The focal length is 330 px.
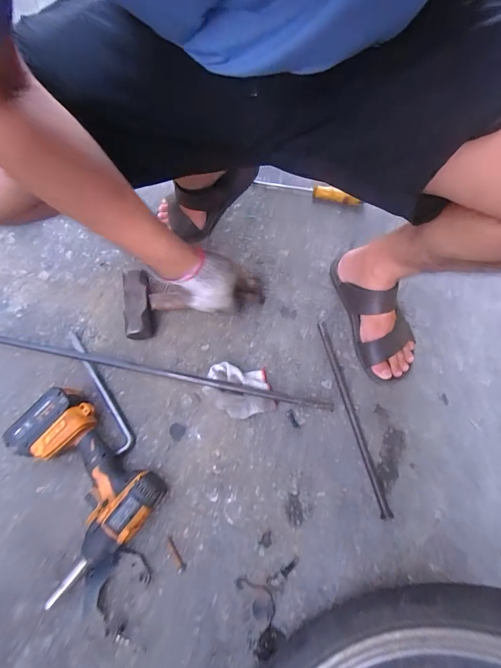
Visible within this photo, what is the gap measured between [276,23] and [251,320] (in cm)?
42.7

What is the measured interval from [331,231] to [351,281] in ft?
0.54

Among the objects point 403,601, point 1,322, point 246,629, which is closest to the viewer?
point 403,601

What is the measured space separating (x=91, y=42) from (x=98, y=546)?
0.63 metres

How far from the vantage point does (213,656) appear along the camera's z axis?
47.0 cm

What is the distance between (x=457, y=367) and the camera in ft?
2.00

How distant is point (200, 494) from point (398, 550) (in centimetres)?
32.3

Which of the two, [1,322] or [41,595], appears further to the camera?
[1,322]

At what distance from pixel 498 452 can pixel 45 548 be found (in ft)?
2.49

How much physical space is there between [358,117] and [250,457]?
0.49m

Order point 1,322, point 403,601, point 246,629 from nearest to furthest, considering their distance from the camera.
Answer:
point 403,601
point 246,629
point 1,322

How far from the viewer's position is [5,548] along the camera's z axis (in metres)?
0.51

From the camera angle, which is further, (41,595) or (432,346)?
(432,346)

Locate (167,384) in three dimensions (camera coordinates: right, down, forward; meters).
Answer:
(-0.148, 0.091, 0.586)

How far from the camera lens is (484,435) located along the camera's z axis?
0.57 meters

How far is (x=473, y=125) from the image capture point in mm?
260

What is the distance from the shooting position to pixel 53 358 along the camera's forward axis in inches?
23.23

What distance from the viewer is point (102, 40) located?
0.38 meters

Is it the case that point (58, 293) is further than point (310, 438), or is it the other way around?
point (58, 293)

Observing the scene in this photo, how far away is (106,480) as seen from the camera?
1.587 feet

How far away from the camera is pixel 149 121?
45.7 centimetres

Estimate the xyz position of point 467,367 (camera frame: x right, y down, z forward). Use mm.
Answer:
(405, 62, 612)

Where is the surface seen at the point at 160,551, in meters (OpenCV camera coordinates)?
(-0.139, 0.333, 0.502)
